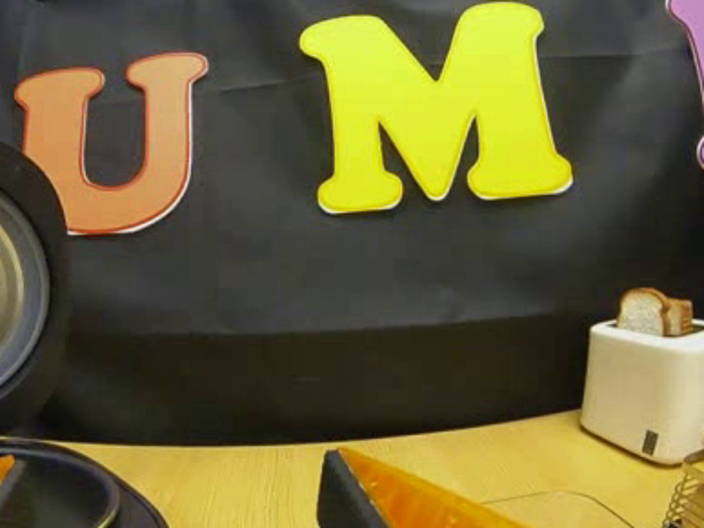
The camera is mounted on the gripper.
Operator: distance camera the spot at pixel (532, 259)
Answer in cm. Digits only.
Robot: 70.1
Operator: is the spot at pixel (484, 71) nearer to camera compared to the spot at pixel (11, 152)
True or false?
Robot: False
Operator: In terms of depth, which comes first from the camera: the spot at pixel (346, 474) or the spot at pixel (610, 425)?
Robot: spot at pixel (346, 474)
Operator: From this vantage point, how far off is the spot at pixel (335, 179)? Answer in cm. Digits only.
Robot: 70.7
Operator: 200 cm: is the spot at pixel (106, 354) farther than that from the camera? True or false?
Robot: False
